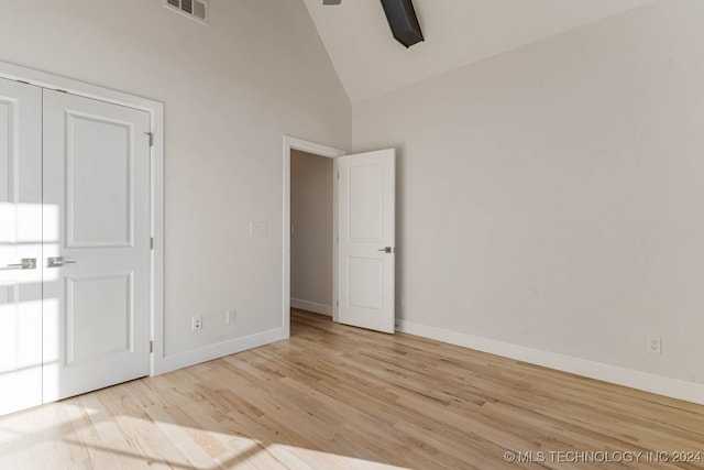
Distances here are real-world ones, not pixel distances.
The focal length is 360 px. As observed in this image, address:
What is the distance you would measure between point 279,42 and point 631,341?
4.42 meters

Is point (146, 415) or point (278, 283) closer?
point (146, 415)

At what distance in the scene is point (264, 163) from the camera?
379 cm

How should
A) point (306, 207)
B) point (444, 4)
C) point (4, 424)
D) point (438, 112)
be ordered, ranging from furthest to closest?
point (306, 207), point (438, 112), point (444, 4), point (4, 424)

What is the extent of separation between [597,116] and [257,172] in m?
3.18

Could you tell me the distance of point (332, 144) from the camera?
4.62m

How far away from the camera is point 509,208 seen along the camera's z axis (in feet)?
11.7

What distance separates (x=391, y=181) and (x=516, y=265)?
1.67 meters

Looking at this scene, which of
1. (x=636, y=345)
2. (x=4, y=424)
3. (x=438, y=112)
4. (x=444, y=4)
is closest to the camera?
(x=4, y=424)

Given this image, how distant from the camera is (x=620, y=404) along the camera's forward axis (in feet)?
8.44

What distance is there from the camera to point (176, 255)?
3.13m

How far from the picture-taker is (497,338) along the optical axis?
362 cm

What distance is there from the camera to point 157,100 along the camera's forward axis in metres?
2.99

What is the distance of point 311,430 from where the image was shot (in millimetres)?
2197

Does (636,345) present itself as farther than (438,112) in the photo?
No

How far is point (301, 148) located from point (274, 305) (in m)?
1.84

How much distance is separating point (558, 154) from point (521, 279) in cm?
120

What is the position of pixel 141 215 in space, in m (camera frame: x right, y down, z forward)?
(-1.73, -0.16, 2.92)

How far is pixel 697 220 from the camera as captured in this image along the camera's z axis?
2.64 m

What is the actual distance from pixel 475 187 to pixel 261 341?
9.20 feet

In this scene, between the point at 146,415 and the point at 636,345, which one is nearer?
the point at 146,415

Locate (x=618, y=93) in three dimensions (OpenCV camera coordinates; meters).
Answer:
(2.20, -1.17, 2.94)

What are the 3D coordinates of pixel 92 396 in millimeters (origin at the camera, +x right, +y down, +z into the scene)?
(-1898, 1185, 2611)
